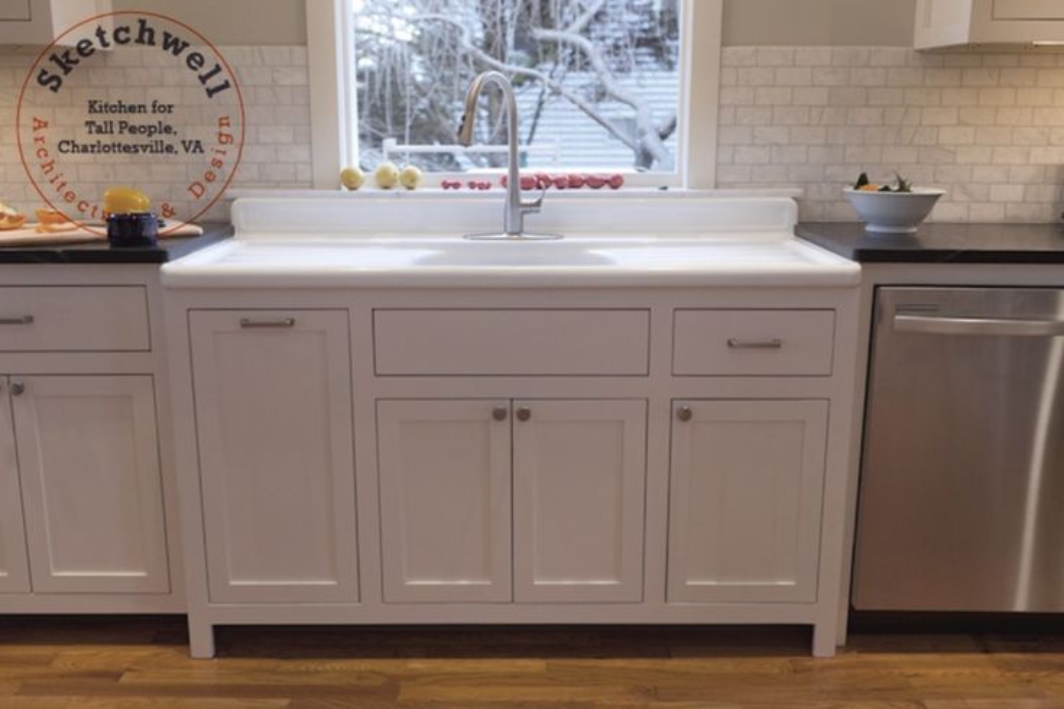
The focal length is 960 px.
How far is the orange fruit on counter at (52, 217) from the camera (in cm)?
241.8
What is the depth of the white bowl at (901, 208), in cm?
234.8
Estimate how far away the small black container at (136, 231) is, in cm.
213.5
